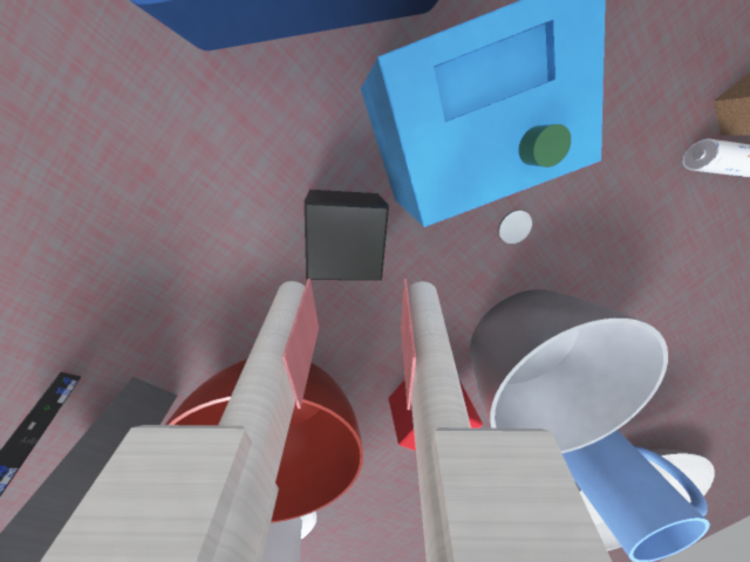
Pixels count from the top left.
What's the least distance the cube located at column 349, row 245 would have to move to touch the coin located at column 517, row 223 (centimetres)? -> 8
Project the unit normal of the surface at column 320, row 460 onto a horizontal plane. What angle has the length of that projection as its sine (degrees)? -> 70
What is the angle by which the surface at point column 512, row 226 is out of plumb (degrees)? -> 90
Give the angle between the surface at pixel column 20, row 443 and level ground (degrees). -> 90
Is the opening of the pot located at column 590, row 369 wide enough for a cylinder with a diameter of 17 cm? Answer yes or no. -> no
